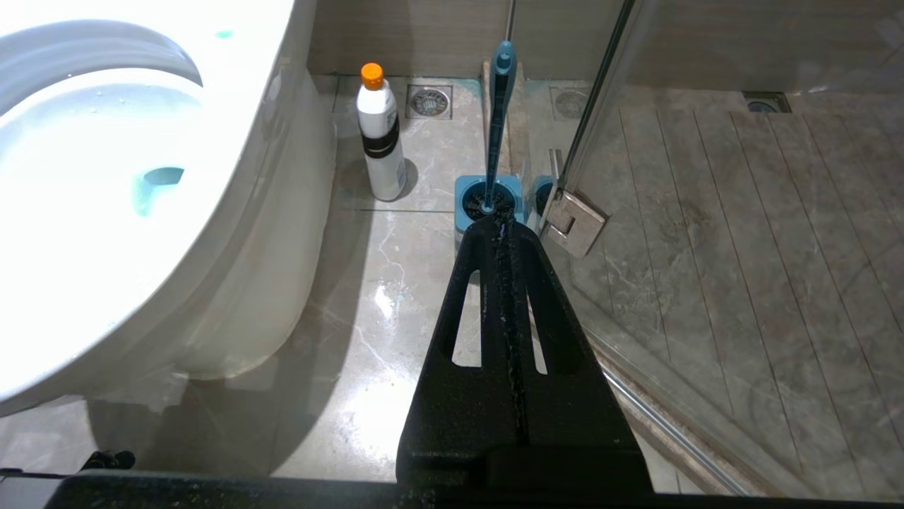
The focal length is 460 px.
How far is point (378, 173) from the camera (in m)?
0.726
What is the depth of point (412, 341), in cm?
67.9
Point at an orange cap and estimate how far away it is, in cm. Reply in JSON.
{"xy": [371, 71], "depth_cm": 60.6}
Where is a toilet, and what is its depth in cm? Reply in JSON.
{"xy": [167, 131], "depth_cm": 59.2}
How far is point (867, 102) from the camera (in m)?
0.269
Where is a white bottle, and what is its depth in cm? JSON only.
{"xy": [378, 114], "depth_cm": 63.4}
